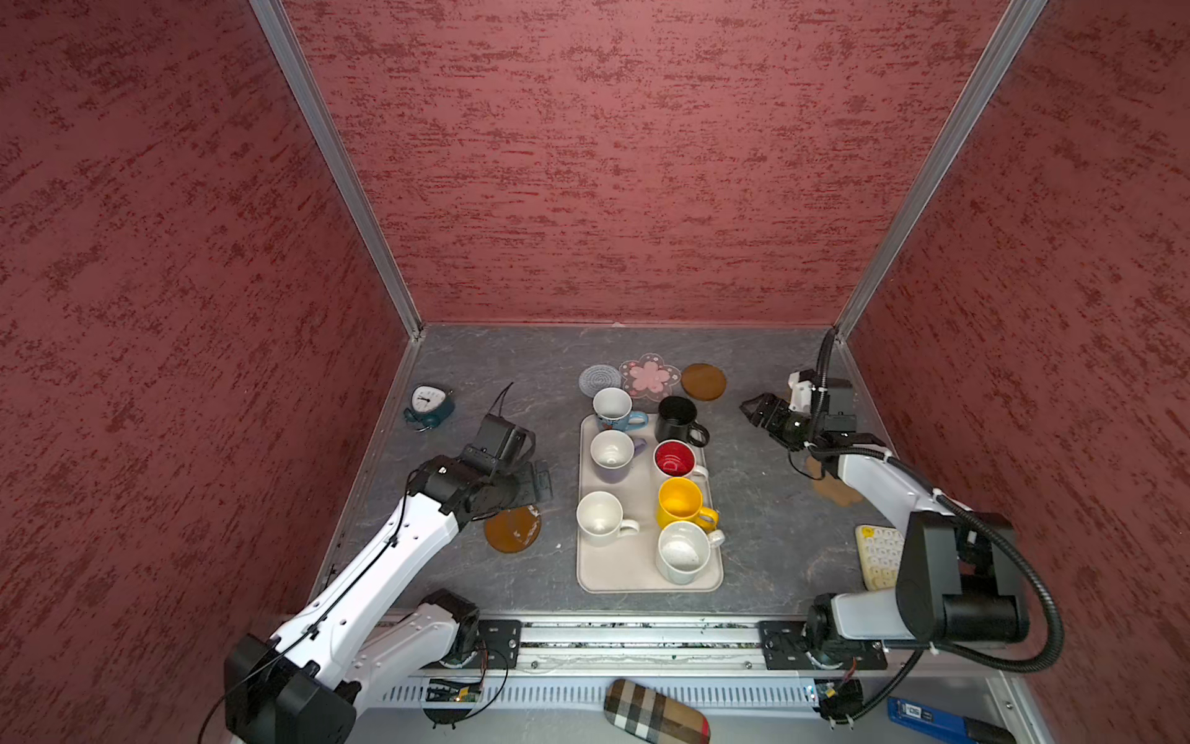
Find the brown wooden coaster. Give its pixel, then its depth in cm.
(704, 382), 111.7 cm
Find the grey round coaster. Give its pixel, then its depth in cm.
(593, 379), 111.9 cm
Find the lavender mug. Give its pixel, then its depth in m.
(613, 452), 0.973 m
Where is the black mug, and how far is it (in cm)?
(675, 413), 95.4 cm
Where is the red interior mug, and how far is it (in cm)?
(673, 457), 95.6 cm
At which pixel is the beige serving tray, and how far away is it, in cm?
(652, 524), 87.7 cm
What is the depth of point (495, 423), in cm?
60.6
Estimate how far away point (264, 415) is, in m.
0.737
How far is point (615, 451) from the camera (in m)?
0.961
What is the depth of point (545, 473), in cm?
72.3
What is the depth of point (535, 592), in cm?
82.0
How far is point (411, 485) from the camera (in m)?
0.524
